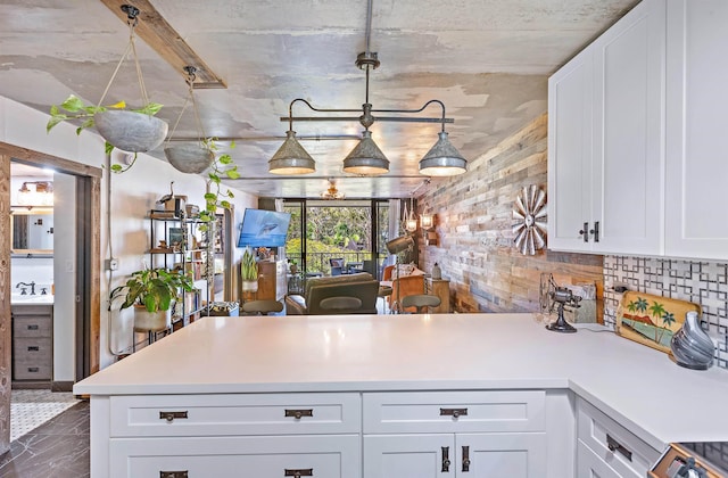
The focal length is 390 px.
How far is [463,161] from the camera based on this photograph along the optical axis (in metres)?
1.89

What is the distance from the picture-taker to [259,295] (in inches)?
318

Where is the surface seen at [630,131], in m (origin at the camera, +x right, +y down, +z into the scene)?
(1.04, -0.42, 1.53)

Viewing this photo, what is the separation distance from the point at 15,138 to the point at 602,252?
3691mm

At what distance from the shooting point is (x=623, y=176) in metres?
1.57

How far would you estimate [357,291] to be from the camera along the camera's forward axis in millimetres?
4559

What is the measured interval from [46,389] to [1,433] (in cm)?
123

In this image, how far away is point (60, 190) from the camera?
3541mm

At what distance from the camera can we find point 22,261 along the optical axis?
4.26 m

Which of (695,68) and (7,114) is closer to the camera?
(695,68)

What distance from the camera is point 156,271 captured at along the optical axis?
395 cm

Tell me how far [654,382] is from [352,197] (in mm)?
7776

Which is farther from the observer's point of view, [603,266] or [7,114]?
[7,114]

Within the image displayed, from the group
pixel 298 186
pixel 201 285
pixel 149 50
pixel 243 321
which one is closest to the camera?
pixel 149 50

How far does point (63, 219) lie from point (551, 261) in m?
4.17

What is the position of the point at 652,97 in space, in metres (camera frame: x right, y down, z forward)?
(1.04, -0.51, 1.41)

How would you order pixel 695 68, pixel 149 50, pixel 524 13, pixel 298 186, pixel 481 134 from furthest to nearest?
pixel 298 186 → pixel 481 134 → pixel 149 50 → pixel 524 13 → pixel 695 68

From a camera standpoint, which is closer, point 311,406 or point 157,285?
point 311,406

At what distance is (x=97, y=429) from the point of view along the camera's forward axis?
4.61 ft

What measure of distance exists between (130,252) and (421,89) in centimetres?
343

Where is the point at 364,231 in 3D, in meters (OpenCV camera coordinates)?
(0.02, -0.20, 10.59)

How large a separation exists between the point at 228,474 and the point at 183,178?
185 inches

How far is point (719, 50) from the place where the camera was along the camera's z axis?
3.85 feet
